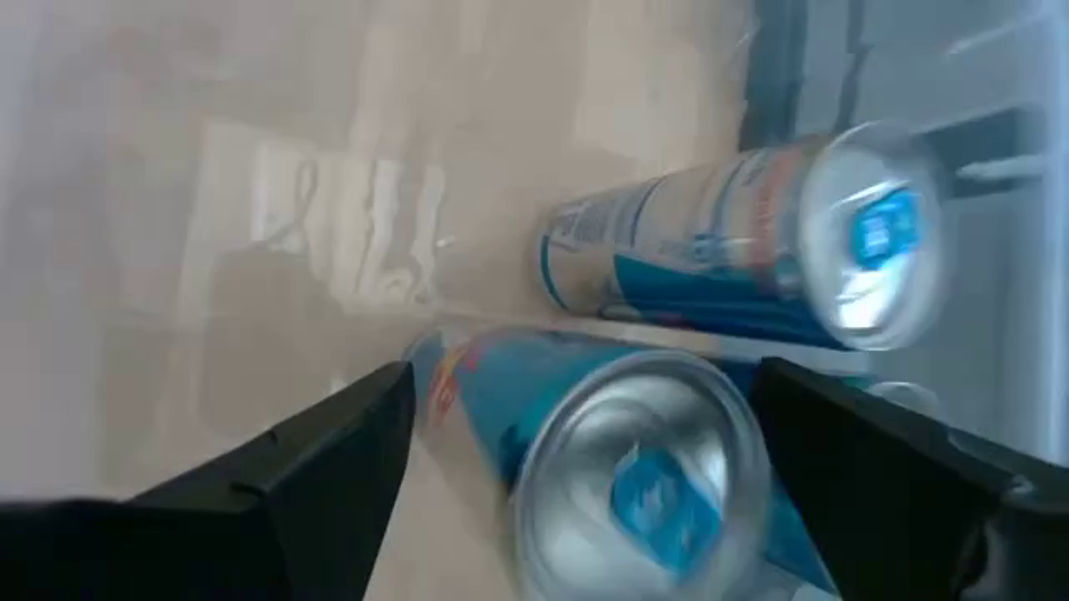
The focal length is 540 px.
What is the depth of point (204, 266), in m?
0.184
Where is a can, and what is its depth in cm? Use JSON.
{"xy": [777, 244], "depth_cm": 12.0}
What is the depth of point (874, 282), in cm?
12.4
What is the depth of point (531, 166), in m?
0.238
